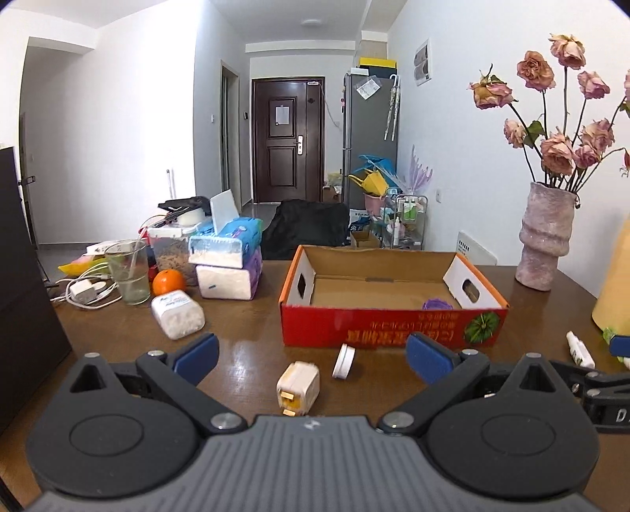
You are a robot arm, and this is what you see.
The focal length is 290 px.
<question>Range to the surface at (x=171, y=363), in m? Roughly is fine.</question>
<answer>0.09 m.</answer>
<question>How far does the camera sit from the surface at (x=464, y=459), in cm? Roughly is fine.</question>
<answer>4 cm.</answer>
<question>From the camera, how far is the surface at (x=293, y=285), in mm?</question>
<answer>437 mm.</answer>
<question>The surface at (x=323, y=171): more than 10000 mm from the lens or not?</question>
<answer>No.</answer>
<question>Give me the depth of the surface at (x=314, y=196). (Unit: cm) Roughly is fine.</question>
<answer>477 cm.</answer>
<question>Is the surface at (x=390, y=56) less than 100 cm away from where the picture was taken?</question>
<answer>No.</answer>
